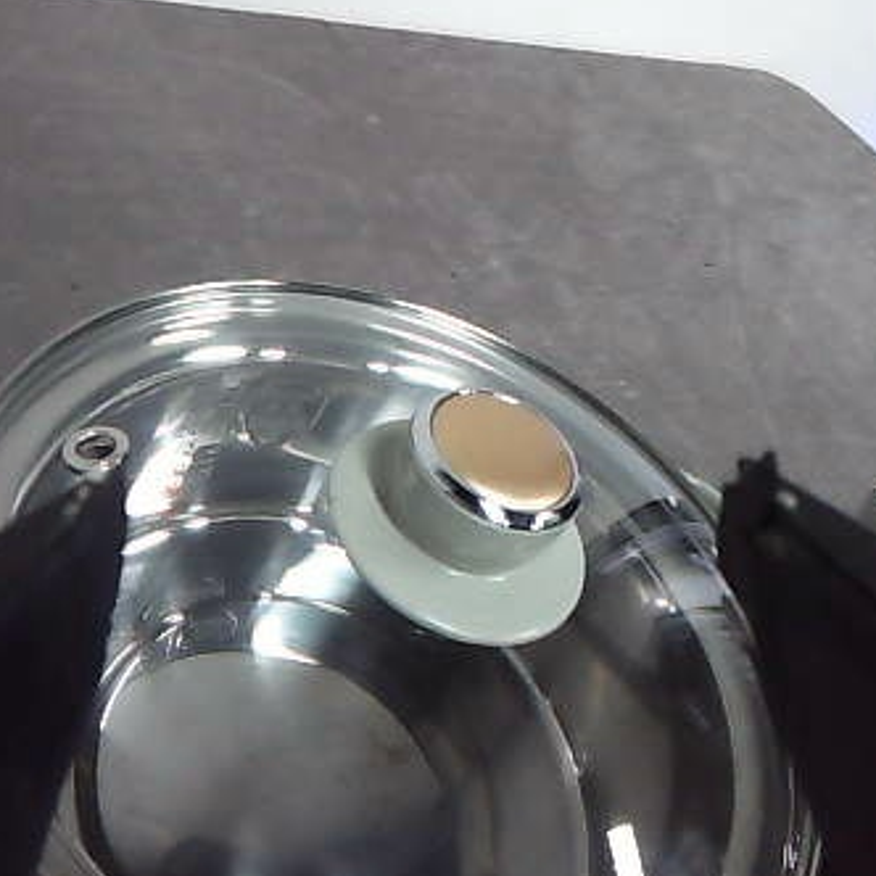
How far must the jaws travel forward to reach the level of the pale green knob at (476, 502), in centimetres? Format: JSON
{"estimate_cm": 13.1}
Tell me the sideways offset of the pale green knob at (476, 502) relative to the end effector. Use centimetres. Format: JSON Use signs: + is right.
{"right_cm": 1.1}
